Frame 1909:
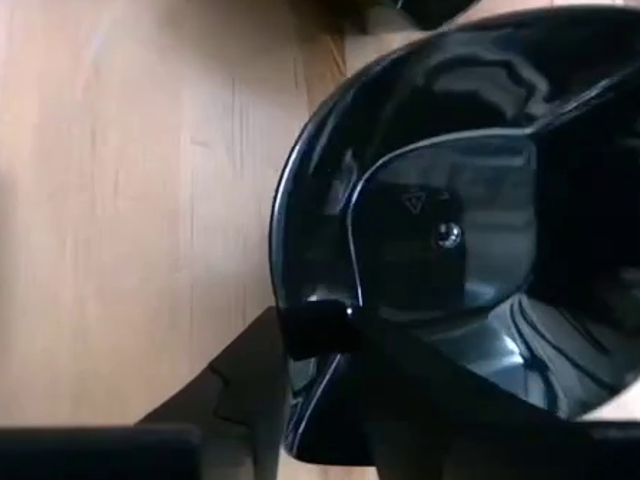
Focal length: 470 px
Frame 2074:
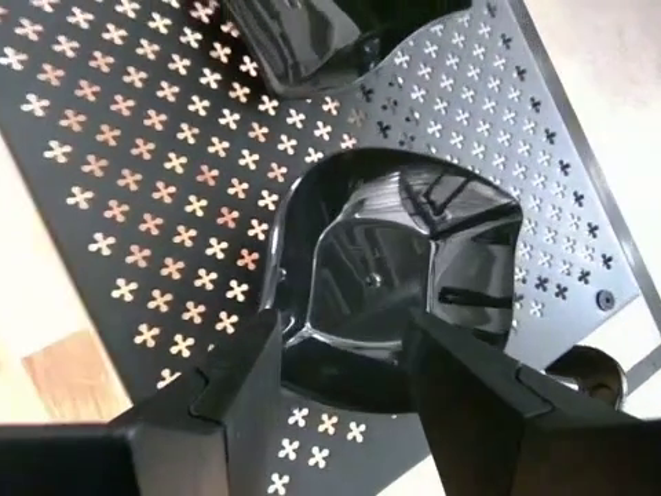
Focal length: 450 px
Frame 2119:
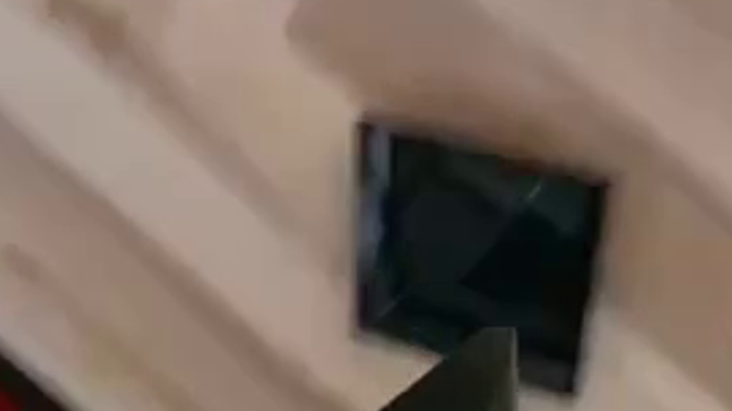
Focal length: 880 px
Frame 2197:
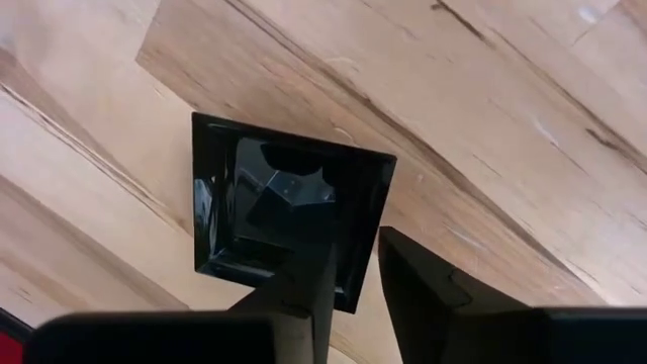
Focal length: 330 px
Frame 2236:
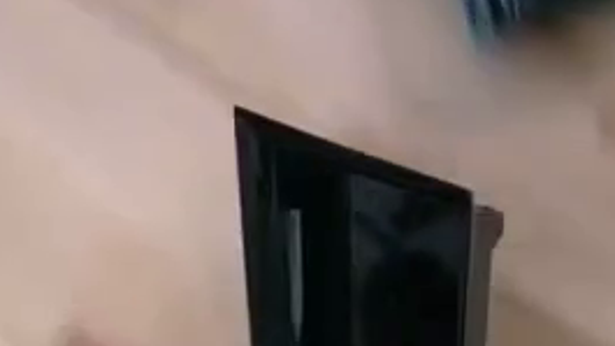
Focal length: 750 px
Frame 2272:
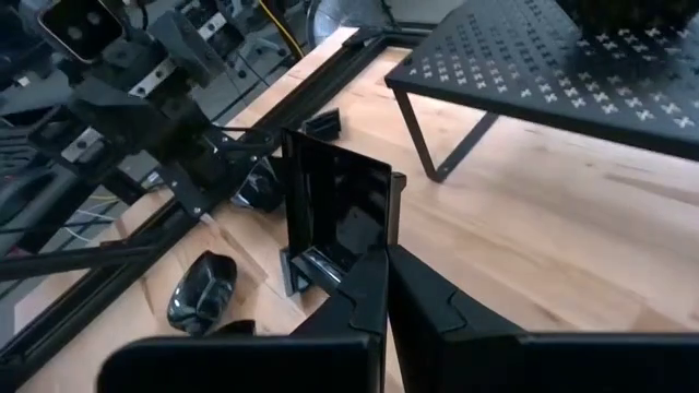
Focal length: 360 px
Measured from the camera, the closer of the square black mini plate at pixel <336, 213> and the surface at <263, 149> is the square black mini plate at pixel <336, 213>.
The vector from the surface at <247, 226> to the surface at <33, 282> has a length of 424 millimeters.
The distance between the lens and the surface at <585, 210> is 303 millimeters.
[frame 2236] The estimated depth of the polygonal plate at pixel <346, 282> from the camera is 136 millimeters.
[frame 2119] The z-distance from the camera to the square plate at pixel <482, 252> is 224 millimeters.
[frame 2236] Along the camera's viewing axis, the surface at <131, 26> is 186 millimeters out.
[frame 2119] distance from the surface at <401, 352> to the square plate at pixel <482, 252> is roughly 48 millimeters
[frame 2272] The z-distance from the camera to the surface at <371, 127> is 495 millimeters.
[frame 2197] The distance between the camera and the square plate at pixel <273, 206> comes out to 124 millimeters.
